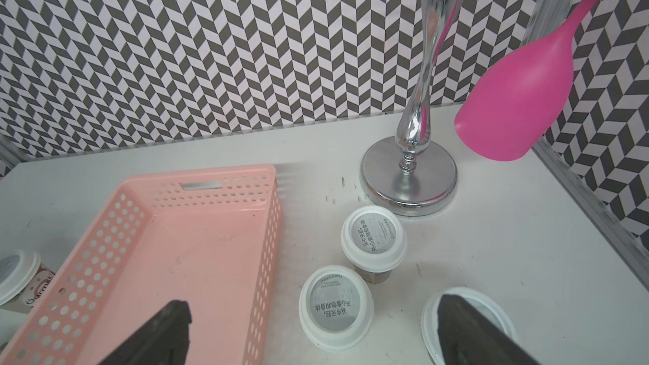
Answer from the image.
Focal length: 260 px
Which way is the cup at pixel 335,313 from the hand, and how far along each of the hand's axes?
0.035 m to the right, 0.155 m down, 0.104 m forward

